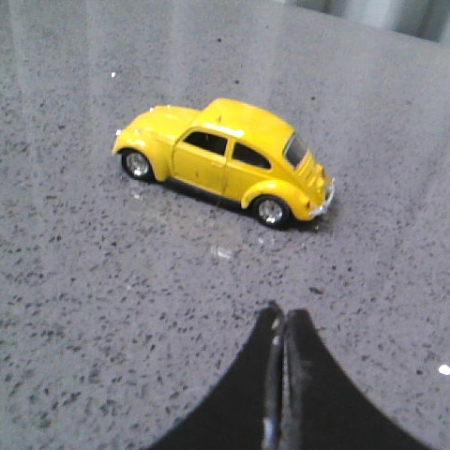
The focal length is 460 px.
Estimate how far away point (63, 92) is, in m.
0.283
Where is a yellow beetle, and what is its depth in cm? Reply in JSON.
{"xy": [232, 149], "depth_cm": 20.6}
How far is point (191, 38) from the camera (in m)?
0.411
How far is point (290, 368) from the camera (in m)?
0.092
